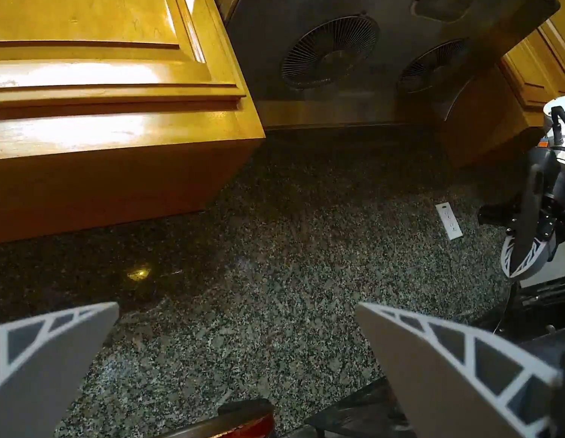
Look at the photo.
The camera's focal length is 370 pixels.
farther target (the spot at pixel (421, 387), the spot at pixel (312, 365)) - The spot at pixel (312, 365).
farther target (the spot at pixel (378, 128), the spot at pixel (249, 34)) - The spot at pixel (378, 128).
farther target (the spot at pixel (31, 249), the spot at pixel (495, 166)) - The spot at pixel (495, 166).
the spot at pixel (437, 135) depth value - 1255 millimeters.
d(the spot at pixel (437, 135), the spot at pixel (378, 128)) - 284 millimeters.
